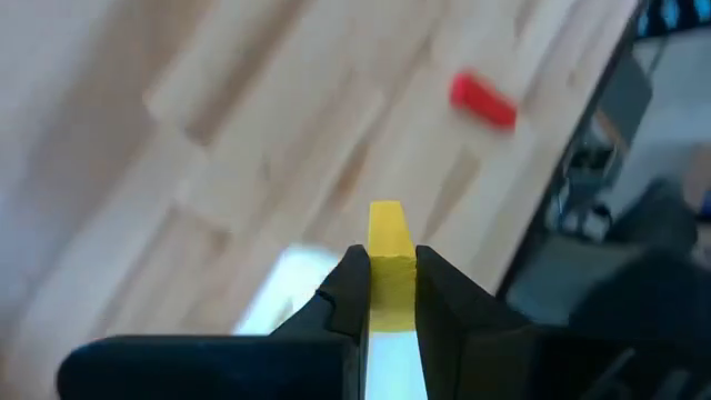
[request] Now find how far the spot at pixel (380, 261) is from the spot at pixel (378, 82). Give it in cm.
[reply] 21.9 cm
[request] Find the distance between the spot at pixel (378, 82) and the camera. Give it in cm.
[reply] 28.8 cm
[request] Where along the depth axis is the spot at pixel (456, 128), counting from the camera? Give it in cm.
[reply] 33.4 cm
